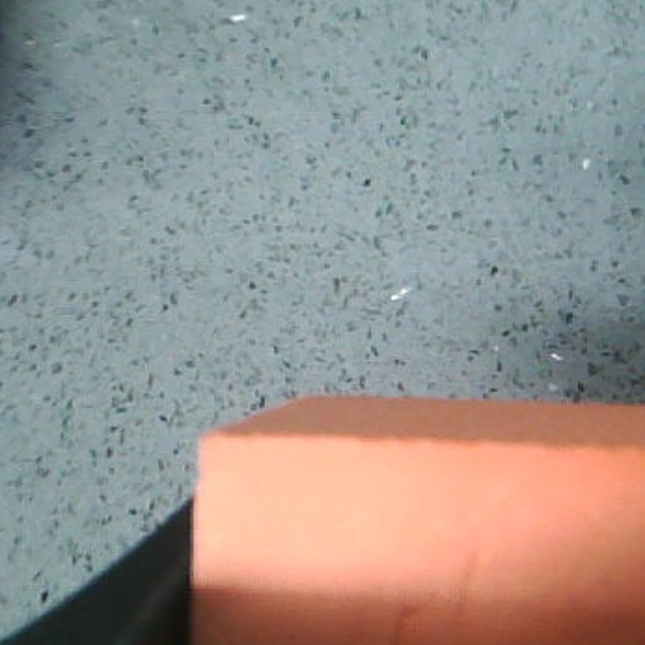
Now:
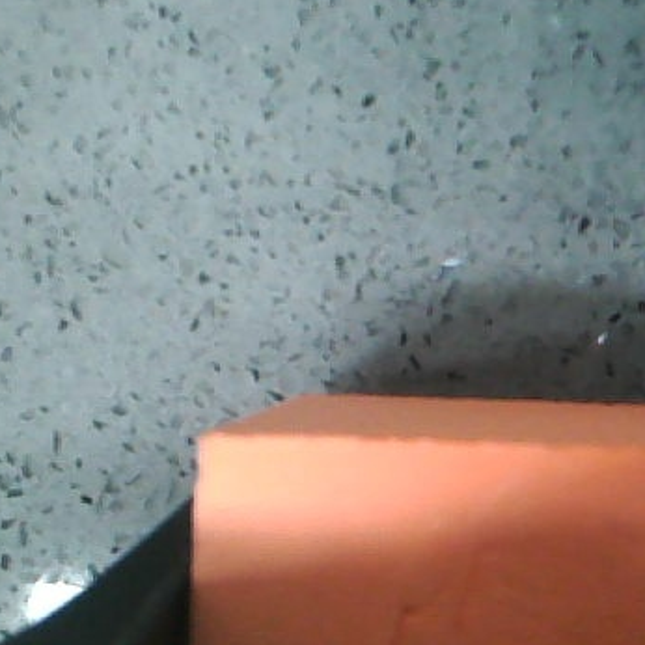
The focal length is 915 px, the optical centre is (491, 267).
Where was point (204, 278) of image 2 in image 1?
[252, 285]
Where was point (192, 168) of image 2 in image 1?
[255, 217]
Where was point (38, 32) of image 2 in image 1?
[175, 127]
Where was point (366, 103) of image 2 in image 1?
[366, 184]
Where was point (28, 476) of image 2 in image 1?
[131, 398]
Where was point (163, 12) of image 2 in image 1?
[251, 120]
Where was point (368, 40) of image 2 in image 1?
[372, 145]
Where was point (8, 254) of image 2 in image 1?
[139, 260]
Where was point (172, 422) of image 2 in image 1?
[221, 373]
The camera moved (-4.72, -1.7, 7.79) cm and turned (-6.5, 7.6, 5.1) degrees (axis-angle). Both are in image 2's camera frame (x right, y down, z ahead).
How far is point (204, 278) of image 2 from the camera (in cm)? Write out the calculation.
Match in image 1: (252, 285)
Lens distortion: small
With the camera's turn undone = (252, 285) rotated by (6.5, -7.6, -5.1) degrees = (114, 207)
Parallax in x = 114 - 204 = -90 px
Pixels from centre = 114 - 491 = -377 px
Depth = (focal length * move right - pixels from centre * move ahead) / parallax = (915 * (-4.72) - (-377) * 7.79) / (-90) = (-4318.8 - (-2936.83)) / (-90) = -1381.97 / (-90) = 15.4 cm
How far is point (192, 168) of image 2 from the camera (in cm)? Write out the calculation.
Match in image 1: (255, 217)
Lens distortion: small
With the camera's turn undone = (255, 217) rotated by (6.5, -7.6, -5.1) degrees = (108, 135)
Parallax in x = 108 - 192 = -84 px
Pixels from centre = 108 - 491 = -383 px
Depth = (focal length * move right - pixels from centre * move ahead) / parallax = (915 * (-4.72) - (-383) * 7.79) / (-84) = (-4318.8 - (-2983.57)) / (-84) = -1335.23 / (-84) = 15.9 cm
